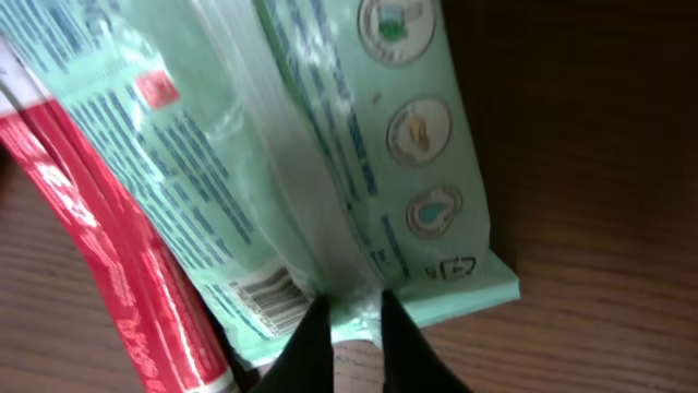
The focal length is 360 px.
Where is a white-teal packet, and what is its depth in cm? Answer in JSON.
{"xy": [267, 114], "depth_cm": 6.3}
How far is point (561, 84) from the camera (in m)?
0.085
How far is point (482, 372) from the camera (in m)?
0.113
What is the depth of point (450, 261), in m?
0.083
